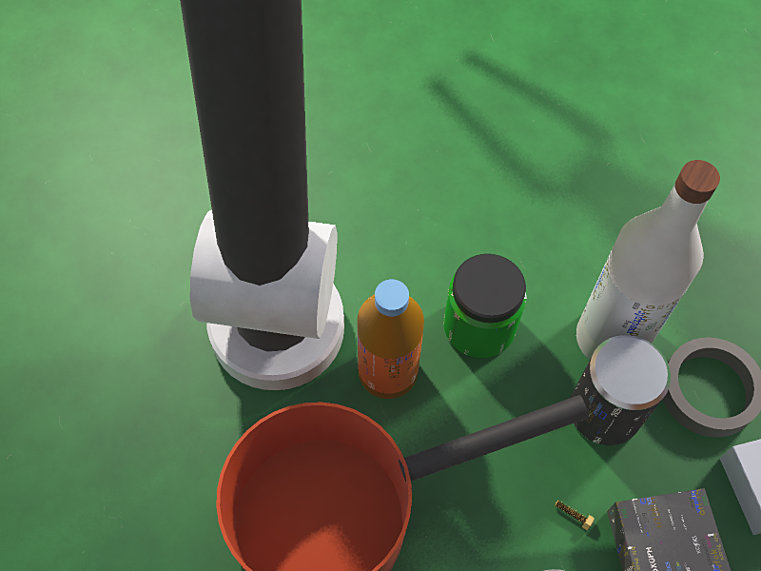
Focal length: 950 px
How far back from the lens is the jar near <484, 305>? [mm]
Answer: about 910 millimetres
How far back from the lens is the pot near <341, 484>? [mm]
Answer: about 922 millimetres
How far back from the lens is the bottle near <389, 341>? [mm]
Answer: about 854 millimetres
How far back from the lens is the surface at <155, 323>? [mm]
Answer: about 1004 millimetres
How far back from the lens is the surface at <265, 258>? [mm]
Answer: about 811 millimetres
